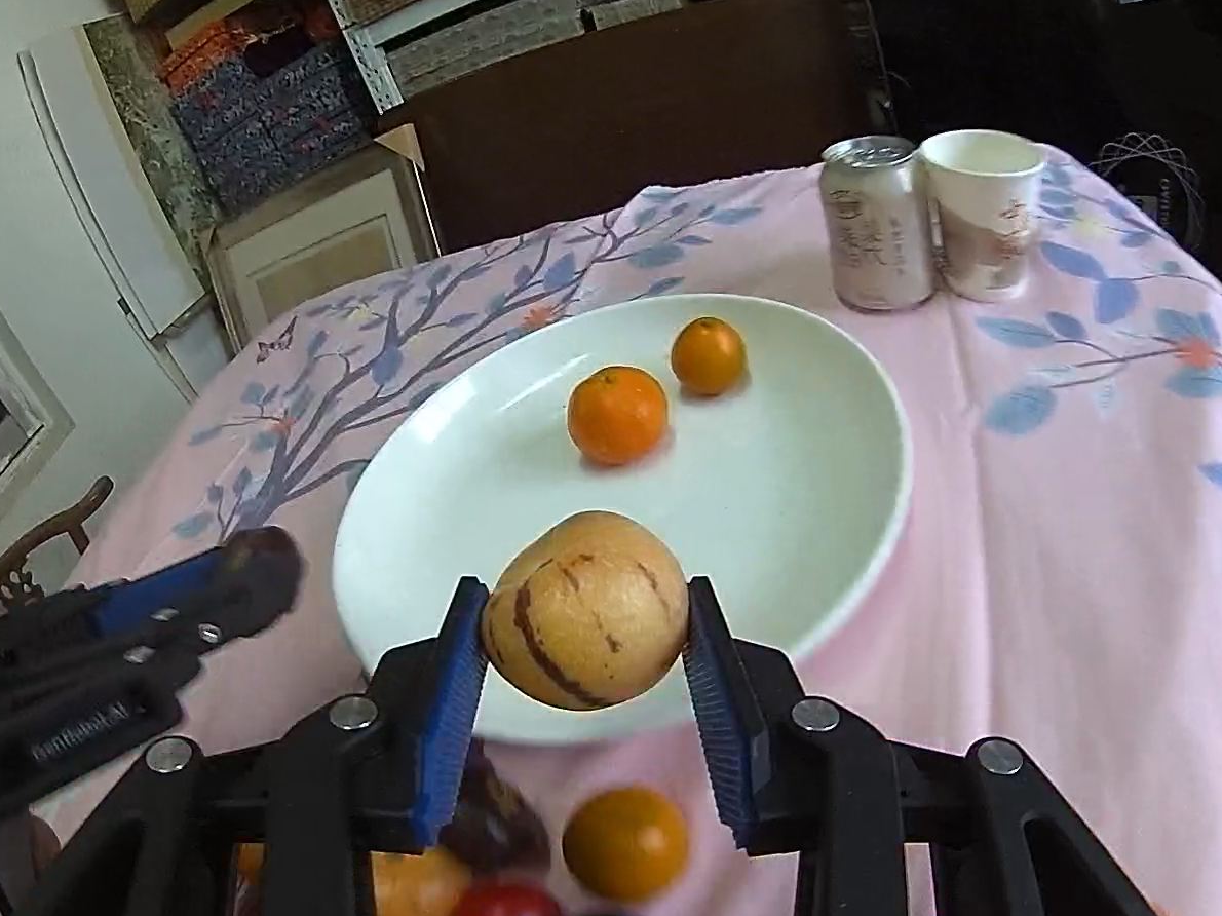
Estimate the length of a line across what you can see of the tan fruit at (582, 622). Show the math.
Physical span ≈ 3.7 cm
Edge pixels: (521, 689), (658, 541)
Span in the image = √((658 - 521)² + (689 - 541)²) = 202 px
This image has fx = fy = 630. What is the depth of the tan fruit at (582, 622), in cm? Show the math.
Depth = focal length · physical span / span in the image = 630 · 3.7 / 202 = 11.5 cm
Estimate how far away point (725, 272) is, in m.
0.420
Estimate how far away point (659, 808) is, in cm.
15.7
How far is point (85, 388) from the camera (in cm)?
107.3
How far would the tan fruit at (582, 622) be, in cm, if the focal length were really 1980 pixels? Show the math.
Depth = focal length · physical span / span in the image = 1980 · 3.7 / 202 = 36.3 cm
